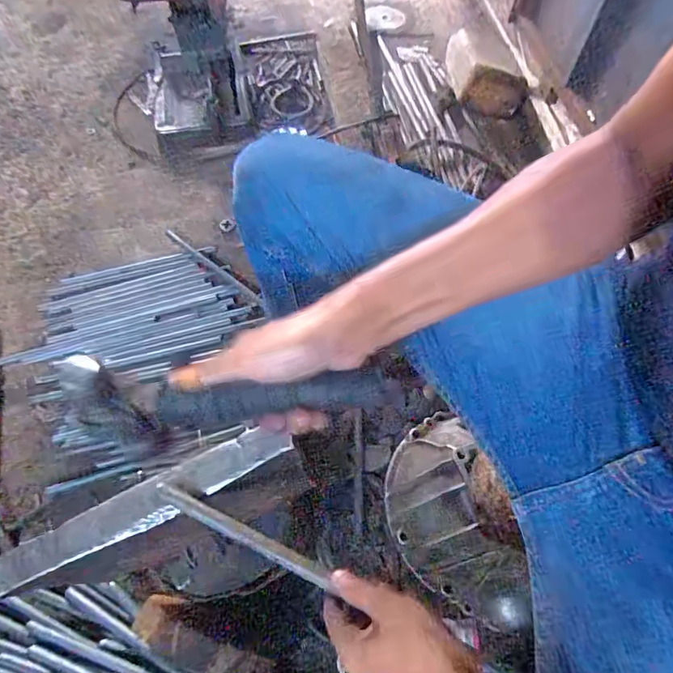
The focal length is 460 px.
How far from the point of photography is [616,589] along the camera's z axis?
29.7cm

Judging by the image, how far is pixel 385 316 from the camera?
0.321 metres

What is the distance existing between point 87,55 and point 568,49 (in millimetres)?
1564

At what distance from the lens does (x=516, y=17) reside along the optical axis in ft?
4.814

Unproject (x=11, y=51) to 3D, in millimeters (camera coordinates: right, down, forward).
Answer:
(-1061, -930, 1529)

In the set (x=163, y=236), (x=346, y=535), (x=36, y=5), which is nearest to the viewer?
(x=346, y=535)

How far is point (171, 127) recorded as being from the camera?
121.8cm

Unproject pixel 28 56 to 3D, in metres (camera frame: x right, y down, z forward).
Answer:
(-1.009, -0.918, 1.534)

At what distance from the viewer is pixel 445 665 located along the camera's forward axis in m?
0.282

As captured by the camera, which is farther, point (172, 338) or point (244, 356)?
point (172, 338)

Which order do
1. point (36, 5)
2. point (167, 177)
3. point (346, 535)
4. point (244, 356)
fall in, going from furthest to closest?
point (36, 5), point (167, 177), point (346, 535), point (244, 356)

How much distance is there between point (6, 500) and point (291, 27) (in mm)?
1550

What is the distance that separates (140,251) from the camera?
3.473ft

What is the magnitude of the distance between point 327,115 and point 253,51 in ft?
1.103

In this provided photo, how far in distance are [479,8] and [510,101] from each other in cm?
75.6

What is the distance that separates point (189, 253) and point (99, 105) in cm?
71.5

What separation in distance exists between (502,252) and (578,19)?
1.637m

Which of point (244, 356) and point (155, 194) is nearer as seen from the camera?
point (244, 356)

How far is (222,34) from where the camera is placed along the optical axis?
136.0 centimetres

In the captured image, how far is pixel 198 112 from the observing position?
1.228 m

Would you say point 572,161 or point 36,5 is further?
point 36,5

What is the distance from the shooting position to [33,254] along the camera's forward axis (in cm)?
106.5

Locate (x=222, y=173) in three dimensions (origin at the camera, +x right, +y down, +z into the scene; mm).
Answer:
(-292, -415, 1186)
